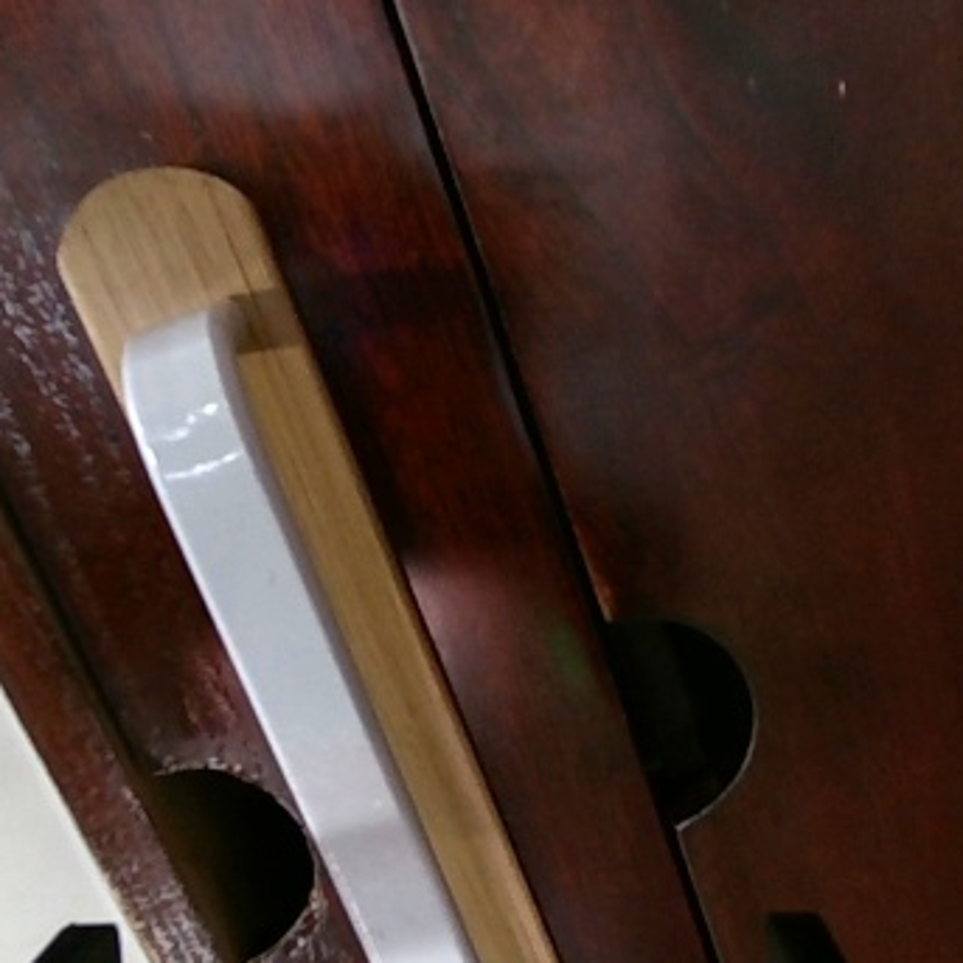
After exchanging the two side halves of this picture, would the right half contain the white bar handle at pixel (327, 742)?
yes
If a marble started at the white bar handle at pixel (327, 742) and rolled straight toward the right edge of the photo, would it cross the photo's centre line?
yes
